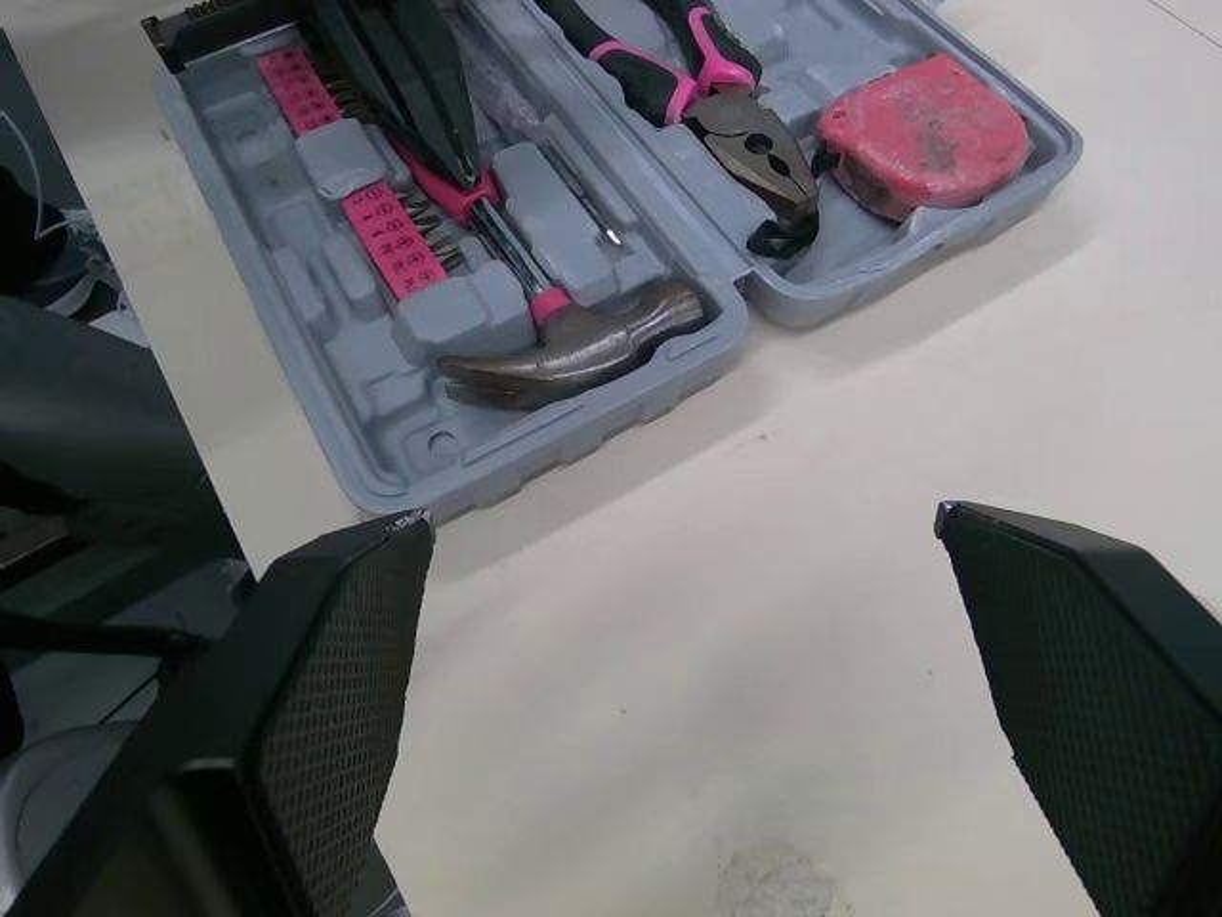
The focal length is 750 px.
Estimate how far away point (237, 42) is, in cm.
26.1
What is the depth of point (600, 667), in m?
0.18
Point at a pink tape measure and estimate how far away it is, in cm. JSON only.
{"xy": [925, 130], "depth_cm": 24.1}
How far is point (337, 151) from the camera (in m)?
0.24
